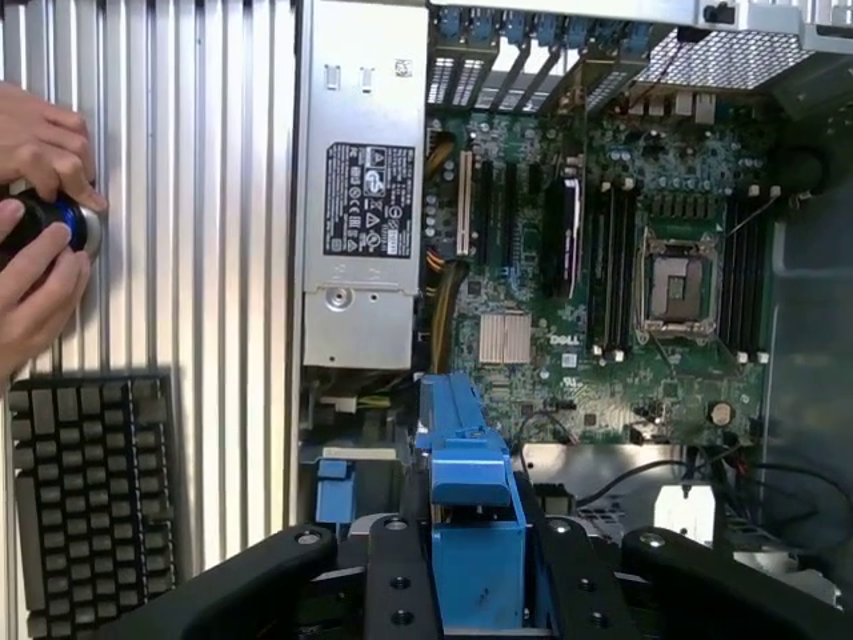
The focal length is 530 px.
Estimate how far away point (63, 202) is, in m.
0.42
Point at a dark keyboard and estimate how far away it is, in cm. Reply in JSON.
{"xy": [89, 436], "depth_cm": 43.1}
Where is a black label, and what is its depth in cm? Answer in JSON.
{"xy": [368, 176], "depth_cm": 30.2}
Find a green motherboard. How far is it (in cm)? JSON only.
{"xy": [685, 172], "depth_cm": 46.8}
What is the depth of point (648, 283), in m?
0.47
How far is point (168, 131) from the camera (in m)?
0.46
